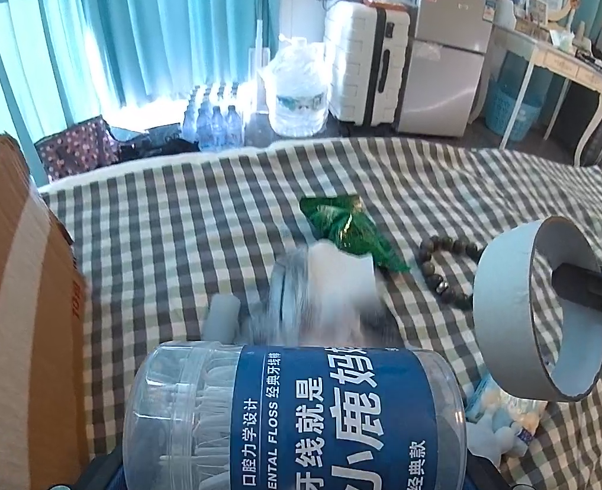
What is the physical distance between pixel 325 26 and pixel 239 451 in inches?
73.96

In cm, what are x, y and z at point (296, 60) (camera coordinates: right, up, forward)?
(-1.4, 79.5, 141.2)

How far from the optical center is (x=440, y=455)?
71 mm

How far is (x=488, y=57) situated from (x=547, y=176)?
175.4 centimetres

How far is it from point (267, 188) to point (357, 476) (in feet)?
0.92

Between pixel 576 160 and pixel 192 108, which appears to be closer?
pixel 192 108

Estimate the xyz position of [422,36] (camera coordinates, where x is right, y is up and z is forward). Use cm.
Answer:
(51.6, 92.9, 133.2)

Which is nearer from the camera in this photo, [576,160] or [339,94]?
[339,94]

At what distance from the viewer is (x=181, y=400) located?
0.08 m

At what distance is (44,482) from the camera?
0.320 feet

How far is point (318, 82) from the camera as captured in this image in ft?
4.84

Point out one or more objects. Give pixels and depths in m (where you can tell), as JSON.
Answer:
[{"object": "tape roll", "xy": [538, 310]}, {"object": "checked bedspread", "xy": [512, 200], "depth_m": 0.360}, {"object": "dental floss jar", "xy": [296, 443], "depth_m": 0.071}]

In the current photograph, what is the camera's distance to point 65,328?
0.18 meters

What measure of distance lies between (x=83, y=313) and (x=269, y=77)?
1.48 metres

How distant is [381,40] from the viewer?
1323mm

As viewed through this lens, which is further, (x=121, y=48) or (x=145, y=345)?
(x=121, y=48)

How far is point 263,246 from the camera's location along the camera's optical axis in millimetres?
281

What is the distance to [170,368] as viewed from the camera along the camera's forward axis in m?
0.08
